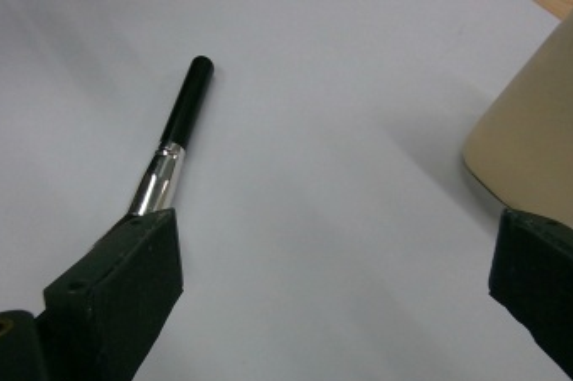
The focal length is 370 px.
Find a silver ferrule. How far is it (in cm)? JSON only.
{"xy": [157, 184], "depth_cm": 20.2}
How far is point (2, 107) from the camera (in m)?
0.232
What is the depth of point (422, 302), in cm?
20.1
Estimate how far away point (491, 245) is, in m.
0.222
